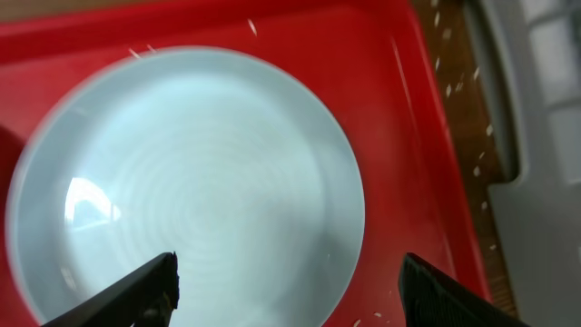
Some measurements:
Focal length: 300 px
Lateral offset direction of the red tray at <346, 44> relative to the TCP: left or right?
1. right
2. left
1
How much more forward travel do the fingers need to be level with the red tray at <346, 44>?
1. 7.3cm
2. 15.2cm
2
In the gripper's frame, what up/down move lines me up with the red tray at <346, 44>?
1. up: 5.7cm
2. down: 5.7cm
1
